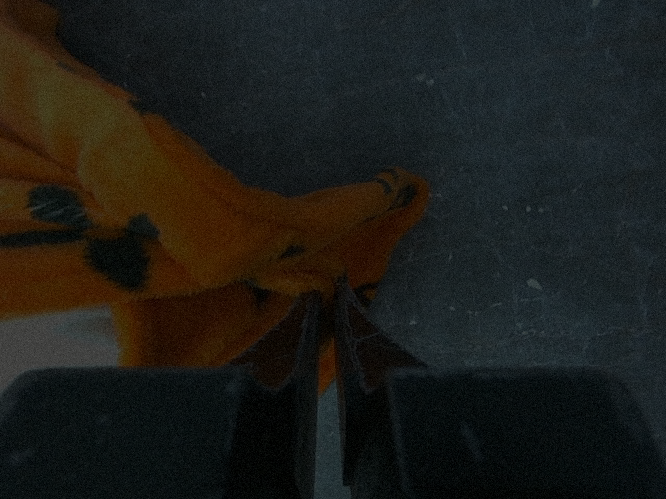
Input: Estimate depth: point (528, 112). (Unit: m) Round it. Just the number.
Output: 0.25
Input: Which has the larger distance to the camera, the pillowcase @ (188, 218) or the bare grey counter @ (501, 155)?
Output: bare grey counter
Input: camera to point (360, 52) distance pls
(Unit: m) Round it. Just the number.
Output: 0.28
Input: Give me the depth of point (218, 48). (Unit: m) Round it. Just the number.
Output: 0.31
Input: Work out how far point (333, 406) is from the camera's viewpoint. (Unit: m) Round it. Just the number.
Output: 0.27
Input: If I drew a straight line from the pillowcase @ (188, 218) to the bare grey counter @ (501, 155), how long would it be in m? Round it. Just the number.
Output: 0.20
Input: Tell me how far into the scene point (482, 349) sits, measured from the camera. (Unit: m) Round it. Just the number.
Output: 0.25
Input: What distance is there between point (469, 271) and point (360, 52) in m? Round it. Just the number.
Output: 0.17
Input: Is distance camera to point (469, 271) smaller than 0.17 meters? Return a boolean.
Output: false
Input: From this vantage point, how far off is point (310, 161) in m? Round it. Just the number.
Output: 0.28
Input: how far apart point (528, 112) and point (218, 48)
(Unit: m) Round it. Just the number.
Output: 0.23
